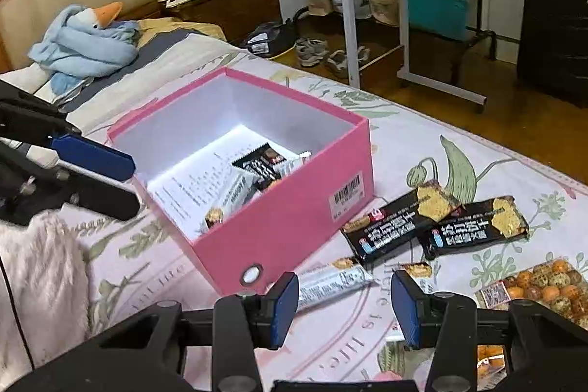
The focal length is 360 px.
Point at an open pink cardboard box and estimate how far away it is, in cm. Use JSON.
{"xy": [295, 219], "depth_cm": 33.7}
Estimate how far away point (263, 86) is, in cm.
46.0
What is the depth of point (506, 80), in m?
1.443
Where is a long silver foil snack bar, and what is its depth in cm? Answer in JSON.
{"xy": [331, 282], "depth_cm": 32.8}
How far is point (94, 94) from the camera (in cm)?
81.8
